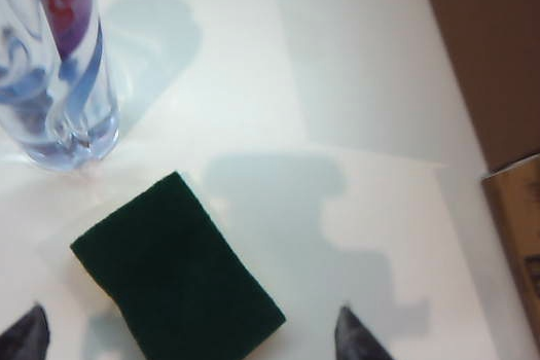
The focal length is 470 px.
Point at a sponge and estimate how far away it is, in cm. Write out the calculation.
Pixel: (178, 278)
Edges: (127, 325), (230, 248)
Span in pixels = √((230 − 127)² + (325 − 248)²) = 129 px
Real span ≈ 6.5 cm
Depth = focal length × real span / span in pixels = 470 × 6.5 / 129 = 23.7 cm
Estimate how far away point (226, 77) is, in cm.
32.2
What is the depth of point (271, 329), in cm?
24.5
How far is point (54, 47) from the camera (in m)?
0.170
